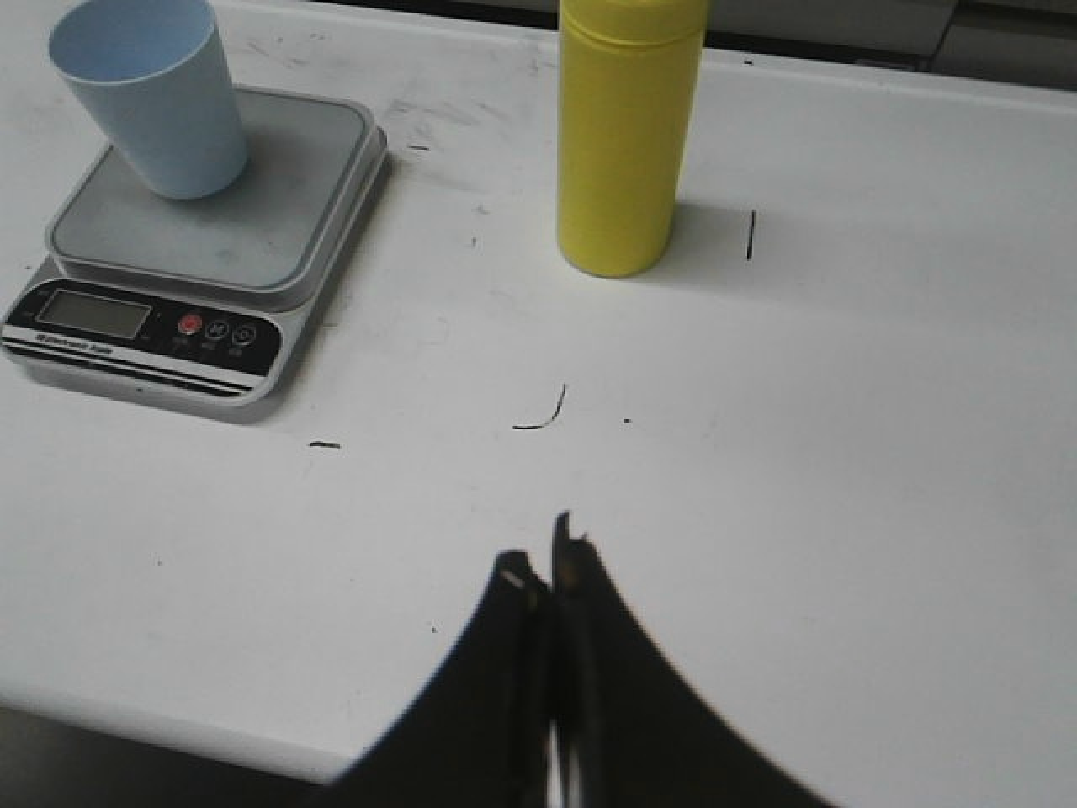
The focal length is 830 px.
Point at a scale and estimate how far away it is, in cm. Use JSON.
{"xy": [194, 255], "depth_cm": 42.2}
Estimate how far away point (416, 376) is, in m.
0.42
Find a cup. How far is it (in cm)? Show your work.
Position in the image: (150, 95)
Endpoints: (89, 113), (229, 76)
Size in pixels = √((229 - 89)² + (113 - 76)²) = 145 px
Real size ≈ 6.5 cm
Depth = focal length · real size / size in pixels = 830 · 6.5 / 145 = 37.2 cm
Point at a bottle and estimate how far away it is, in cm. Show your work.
Position in the image: (626, 137)
Endpoints: (557, 138), (685, 140)
Size in pixels = √((685 - 557)² + (140 - 138)²) = 128 px
Real size ≈ 6.2 cm
Depth = focal length · real size / size in pixels = 830 · 6.2 / 128 = 40.2 cm
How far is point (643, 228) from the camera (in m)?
0.43
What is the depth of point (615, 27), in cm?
32.8
